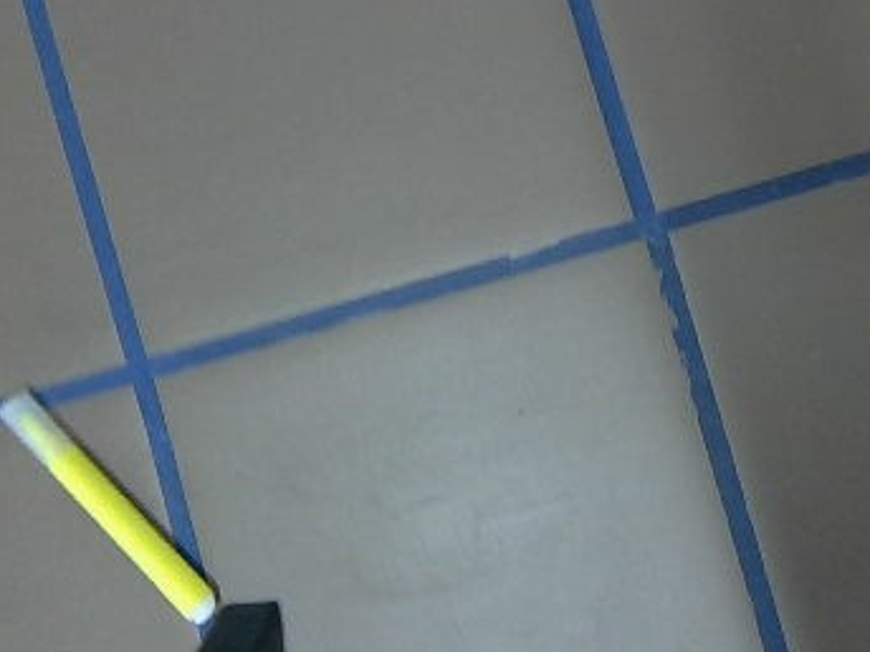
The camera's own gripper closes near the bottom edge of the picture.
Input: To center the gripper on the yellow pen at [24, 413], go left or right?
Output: left
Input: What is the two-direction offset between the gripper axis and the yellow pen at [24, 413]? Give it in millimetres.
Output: left 249; down 77
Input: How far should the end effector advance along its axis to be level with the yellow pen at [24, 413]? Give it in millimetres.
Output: 363
